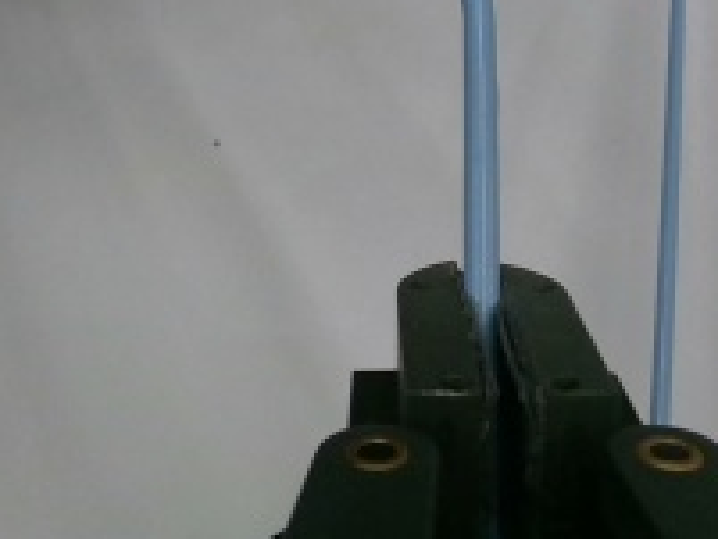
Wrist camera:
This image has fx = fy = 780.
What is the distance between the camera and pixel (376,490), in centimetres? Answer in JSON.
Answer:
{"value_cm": 6.6}
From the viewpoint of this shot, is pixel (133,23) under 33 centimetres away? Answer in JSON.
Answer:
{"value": true}
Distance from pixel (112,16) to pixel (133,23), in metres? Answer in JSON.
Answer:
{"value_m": 0.008}
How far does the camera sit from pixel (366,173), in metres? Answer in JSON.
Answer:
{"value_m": 0.228}
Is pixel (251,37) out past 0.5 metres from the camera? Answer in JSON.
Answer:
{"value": false}
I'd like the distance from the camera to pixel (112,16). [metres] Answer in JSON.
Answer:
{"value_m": 0.262}
